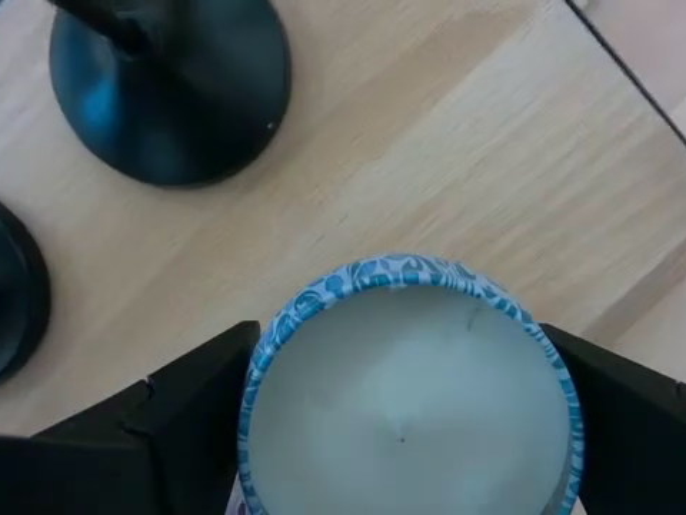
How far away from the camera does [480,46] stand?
0.155m

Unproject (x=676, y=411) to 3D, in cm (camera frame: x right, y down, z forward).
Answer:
(4.8, 2.2, 6.4)

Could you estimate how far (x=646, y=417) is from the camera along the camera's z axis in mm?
67

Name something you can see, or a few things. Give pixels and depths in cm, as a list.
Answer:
- round candle (403,389): 7.8 cm

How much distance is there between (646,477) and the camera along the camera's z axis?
0.068m

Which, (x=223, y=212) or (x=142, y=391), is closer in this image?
(x=142, y=391)

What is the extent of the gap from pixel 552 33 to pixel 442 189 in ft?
0.210

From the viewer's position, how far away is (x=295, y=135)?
0.160m

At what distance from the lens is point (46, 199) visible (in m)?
0.163

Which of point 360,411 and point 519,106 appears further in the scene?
point 519,106

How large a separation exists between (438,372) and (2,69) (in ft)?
0.584

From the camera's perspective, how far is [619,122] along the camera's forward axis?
0.516 ft

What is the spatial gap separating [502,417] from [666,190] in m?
0.133

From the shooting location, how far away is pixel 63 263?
16.8 centimetres

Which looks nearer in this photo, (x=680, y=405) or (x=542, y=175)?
(x=680, y=405)

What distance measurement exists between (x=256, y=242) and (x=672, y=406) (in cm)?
13.0

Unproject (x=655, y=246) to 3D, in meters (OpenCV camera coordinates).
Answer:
(0.114, -0.004, 0.165)

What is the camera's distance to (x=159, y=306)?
171mm
